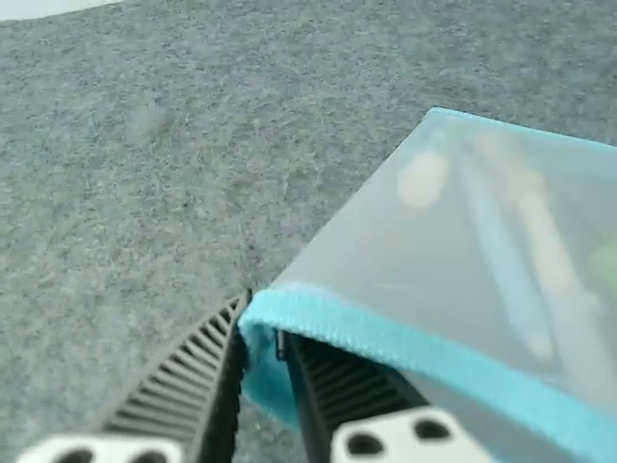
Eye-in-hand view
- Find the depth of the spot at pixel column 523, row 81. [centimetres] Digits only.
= 26.6
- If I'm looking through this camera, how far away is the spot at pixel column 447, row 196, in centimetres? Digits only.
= 22.7
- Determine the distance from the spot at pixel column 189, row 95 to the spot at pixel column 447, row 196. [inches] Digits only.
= 6.8
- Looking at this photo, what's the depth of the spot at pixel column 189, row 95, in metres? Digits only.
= 0.279
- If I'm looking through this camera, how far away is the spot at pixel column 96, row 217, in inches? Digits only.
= 9.3
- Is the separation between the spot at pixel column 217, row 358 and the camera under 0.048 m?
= Nope
